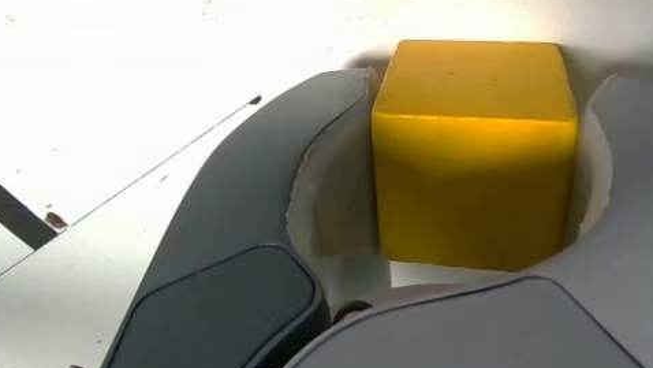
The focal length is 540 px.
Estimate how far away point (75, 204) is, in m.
0.200
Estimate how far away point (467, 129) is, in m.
0.104
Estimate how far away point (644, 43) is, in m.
0.128
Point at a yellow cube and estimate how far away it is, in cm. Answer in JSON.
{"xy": [473, 119], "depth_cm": 10.3}
